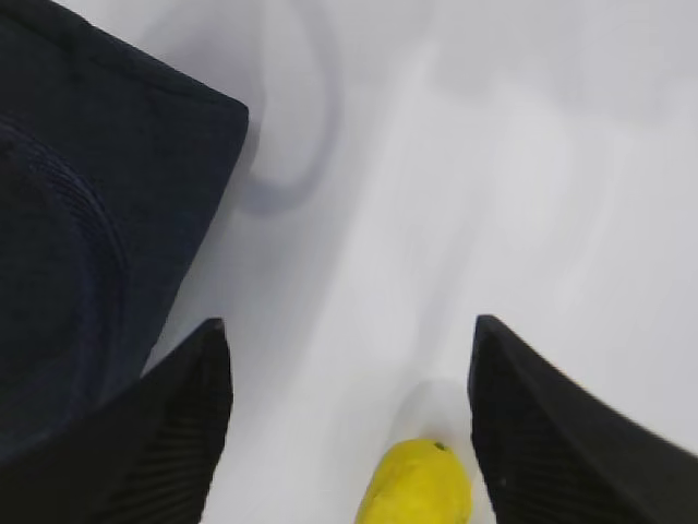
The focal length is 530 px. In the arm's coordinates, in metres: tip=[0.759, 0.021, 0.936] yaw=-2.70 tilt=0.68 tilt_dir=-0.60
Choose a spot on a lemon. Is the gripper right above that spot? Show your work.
Lemon: pixel (420, 485)
Spot straight below the gripper: (457, 336)
Error right in the picture ≈ -0.010 m
Error up in the picture ≈ -0.057 m
Picture right, in the arm's axes = (cos(yaw), sin(yaw)) = (cos(-2.70), sin(-2.70)) = (-0.904, -0.427)
Picture up, in the arm's axes = (-sin(yaw), cos(yaw)) = (0.427, -0.904)
Move = error right × picture right + error up × picture up = -0.010 × (-0.904, -0.427) + (-0.057) × (0.427, -0.904) = (-0.015, 0.056) m
New position = tip + move = (0.759, 0.021) + (-0.015, 0.056) = (0.744, 0.077) m
Length of the move = √((-0.015)² + 0.056²) = 0.058 m
Lined up (within 0.02 m)? 0.058 ≥ 0.02, so no
